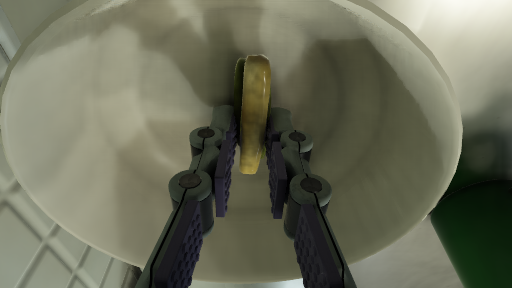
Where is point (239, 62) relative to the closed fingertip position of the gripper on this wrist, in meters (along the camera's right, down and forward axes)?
(-0.005, -0.035, -0.018)

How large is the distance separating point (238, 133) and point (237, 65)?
0.128ft

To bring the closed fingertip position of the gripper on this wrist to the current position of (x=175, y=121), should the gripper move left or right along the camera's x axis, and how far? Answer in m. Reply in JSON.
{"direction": "left", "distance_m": 0.047}

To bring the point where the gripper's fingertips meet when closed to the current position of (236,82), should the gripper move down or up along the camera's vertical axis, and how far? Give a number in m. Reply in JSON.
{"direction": "up", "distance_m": 0.027}

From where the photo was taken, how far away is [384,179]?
5.68 inches

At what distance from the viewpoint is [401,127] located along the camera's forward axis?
0.126 metres

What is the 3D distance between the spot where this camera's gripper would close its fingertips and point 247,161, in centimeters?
1.4

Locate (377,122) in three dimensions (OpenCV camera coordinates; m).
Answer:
(0.065, -0.012, 0.146)

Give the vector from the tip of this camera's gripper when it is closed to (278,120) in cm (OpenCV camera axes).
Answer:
(1.4, -1.0, -0.5)

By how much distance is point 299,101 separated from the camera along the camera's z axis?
0.517 ft

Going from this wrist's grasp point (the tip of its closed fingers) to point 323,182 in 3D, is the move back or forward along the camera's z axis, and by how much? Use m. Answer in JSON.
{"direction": "back", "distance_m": 0.042}

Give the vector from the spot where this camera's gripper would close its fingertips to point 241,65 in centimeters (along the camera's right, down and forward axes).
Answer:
(-0.4, -3.4, -1.8)

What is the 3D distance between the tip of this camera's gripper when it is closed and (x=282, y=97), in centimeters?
3.5

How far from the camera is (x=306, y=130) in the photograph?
172 mm

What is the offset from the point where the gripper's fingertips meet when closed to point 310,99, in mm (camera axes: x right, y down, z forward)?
(34, -24, 17)

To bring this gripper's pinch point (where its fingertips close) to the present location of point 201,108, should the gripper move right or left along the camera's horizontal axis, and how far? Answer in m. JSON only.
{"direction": "left", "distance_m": 0.030}

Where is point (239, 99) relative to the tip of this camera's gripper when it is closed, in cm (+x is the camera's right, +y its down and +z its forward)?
(-0.6, -2.0, -0.7)

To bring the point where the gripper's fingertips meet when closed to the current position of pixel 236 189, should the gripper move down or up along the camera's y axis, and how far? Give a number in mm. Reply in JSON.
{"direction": "down", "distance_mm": 35}
